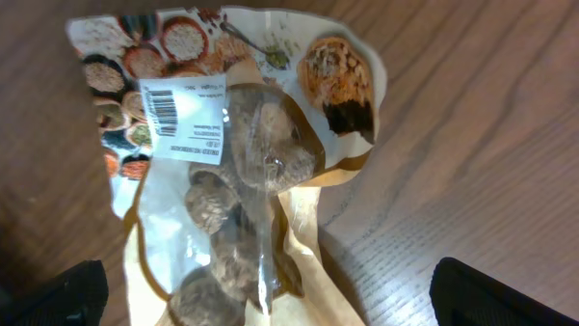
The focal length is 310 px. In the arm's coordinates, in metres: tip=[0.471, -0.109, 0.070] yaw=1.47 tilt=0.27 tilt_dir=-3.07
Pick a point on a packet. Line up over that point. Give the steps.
Packet: pixel (237, 90)
Spot straight below the gripper: (272, 238)
Error right in the image ≈ -0.015 m
Error up in the image ≈ 0.063 m
Image right, in the arm's axes = (cos(yaw), sin(yaw)) = (cos(1.47), sin(1.47)) = (0.101, 0.995)
Image up, in the arm's axes = (-sin(yaw), cos(yaw)) = (-0.995, 0.101)
Move = error right × image right + error up × image up = -0.015 × (0.101, 0.995) + 0.063 × (-0.995, 0.101) = (-0.064, -0.009) m
Target = tip + move = (0.471, -0.109) + (-0.064, -0.009) = (0.407, -0.118) m
Distance to move = √((-0.064)² + (-0.009)²) = 0.065 m
Lined up to begin with (within 0.02 m)? 0.065 ≥ 0.02, so no
